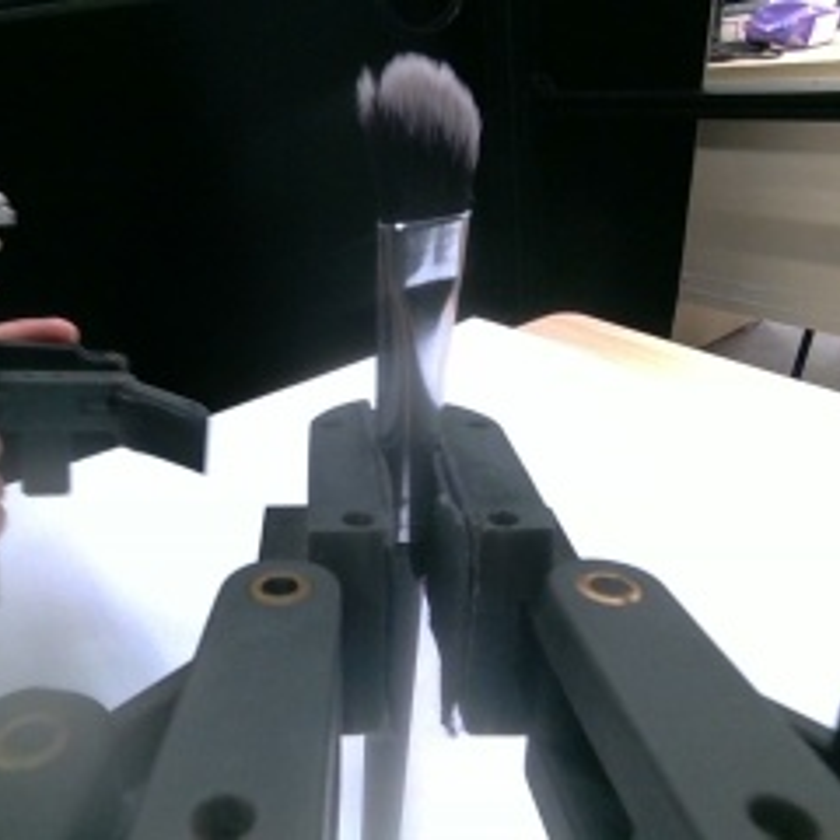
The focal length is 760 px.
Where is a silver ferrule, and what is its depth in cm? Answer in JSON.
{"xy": [421, 246], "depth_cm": 8.0}
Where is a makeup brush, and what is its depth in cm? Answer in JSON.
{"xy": [418, 110], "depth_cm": 7.4}
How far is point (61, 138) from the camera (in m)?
1.077
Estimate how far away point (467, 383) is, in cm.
55.2
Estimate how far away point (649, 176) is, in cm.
125.4
